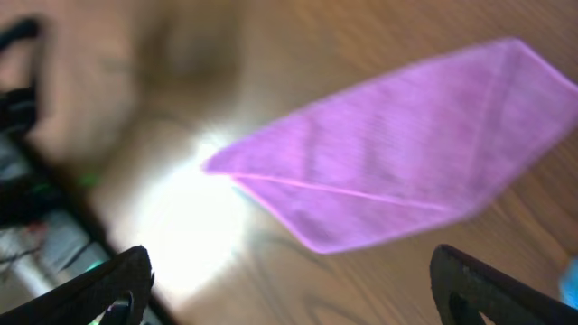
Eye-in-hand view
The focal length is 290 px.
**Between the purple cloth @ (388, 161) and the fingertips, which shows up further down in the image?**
In the image, the fingertips appear further down.

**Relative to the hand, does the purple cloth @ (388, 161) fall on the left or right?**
That's right.

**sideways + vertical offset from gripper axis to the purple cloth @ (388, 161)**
It's 4.4 in right and 2.5 in down.

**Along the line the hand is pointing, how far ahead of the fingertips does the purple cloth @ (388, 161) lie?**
Roughly 8.8 in.

